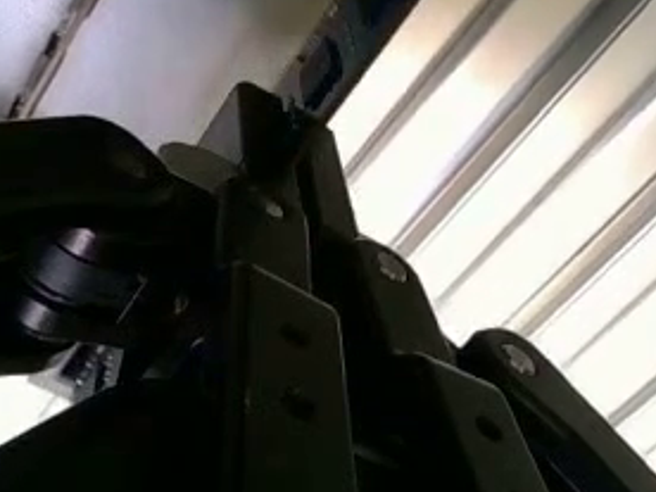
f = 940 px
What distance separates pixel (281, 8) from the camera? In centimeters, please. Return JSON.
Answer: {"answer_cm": 17.0}
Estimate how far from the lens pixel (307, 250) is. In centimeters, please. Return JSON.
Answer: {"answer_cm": 11.3}
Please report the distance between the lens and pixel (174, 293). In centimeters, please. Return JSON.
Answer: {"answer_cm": 11.2}
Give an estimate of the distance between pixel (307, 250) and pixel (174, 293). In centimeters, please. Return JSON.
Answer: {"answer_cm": 1.7}
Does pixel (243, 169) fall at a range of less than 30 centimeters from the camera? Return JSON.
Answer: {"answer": true}
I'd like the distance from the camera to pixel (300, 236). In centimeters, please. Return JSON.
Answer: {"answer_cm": 11.5}
